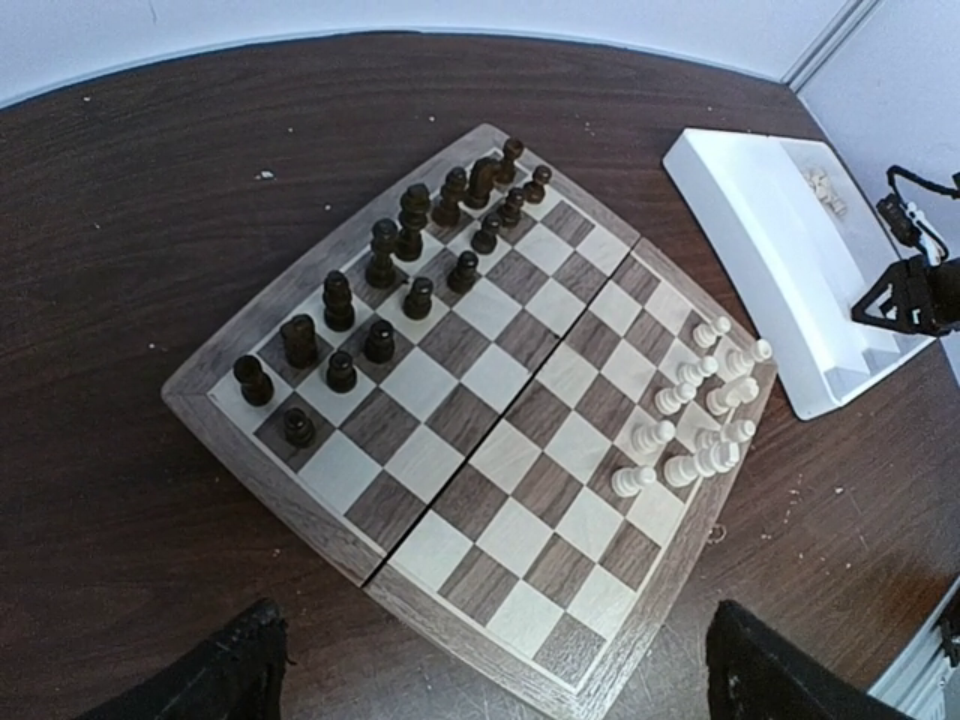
(1) how far do the fingers have to go forward to get to the square wooden chessboard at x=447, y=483
Tell me briefly.
Solution: 5.4 in from the fingertips.
(2) How much do the fingers need to go left or right to get in line with the square wooden chessboard? Tell me briefly.
Solution: From here, 1.0 in left.
(3) Do you need to move left to be aligned with the pawn at x=461, y=278? Reply YES or NO.
Solution: YES
(4) if the hand moves 5 in straight ahead, does it still fall short of the pawn at x=461, y=278
Reply YES or NO.
Solution: YES
